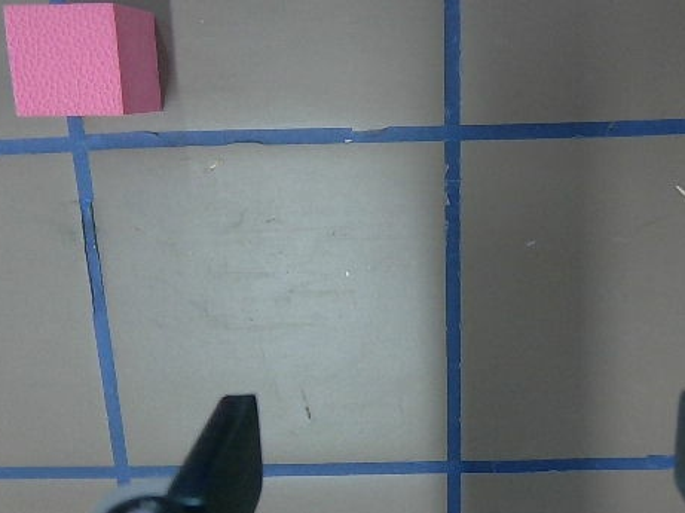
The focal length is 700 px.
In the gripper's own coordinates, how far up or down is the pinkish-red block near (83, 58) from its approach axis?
You'd move 9 cm up.
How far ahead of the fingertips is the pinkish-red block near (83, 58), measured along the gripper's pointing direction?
Something like 23 cm.
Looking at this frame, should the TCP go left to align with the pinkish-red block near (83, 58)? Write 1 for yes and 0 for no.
1
